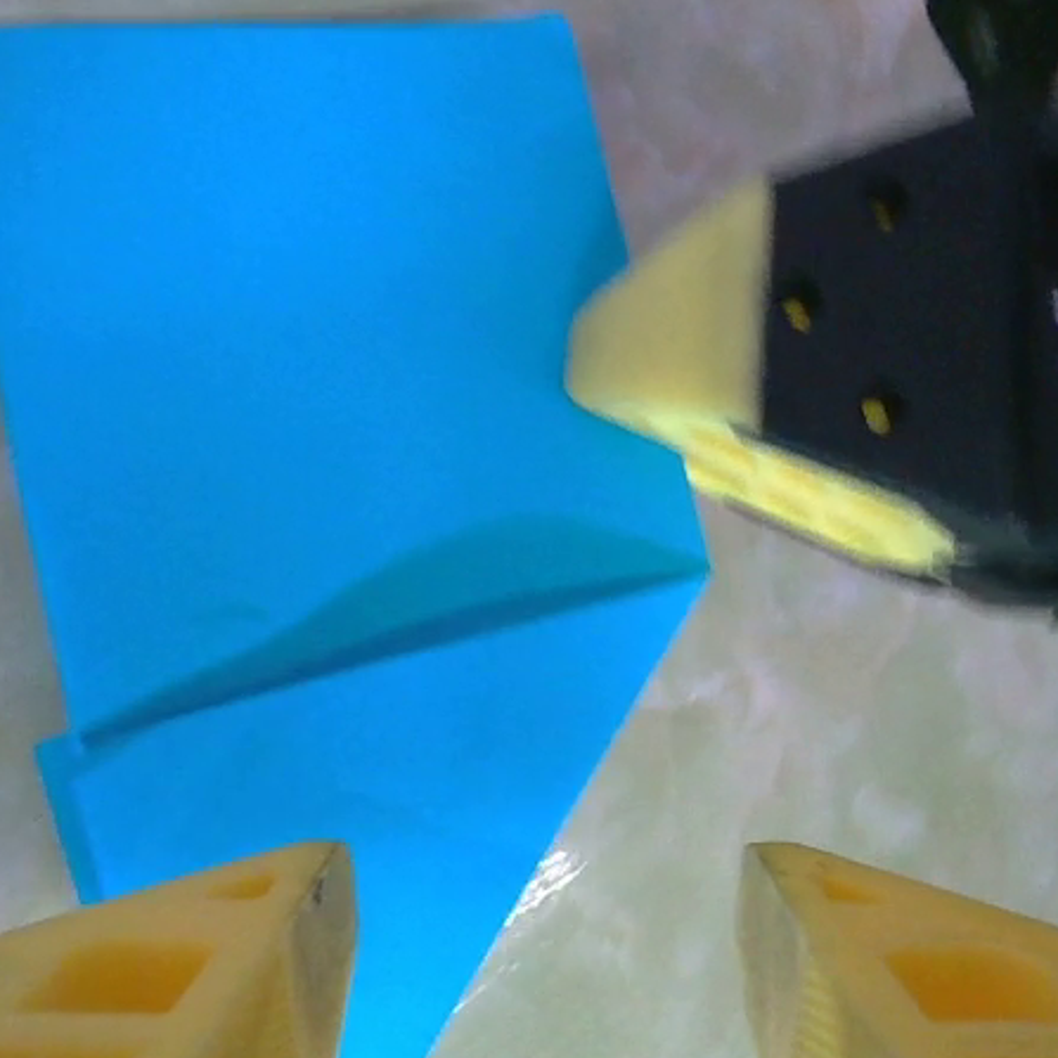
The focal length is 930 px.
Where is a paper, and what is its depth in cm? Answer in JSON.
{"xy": [370, 588], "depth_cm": 14.1}
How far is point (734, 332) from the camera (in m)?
0.123
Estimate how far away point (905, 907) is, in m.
0.075
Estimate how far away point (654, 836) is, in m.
0.189
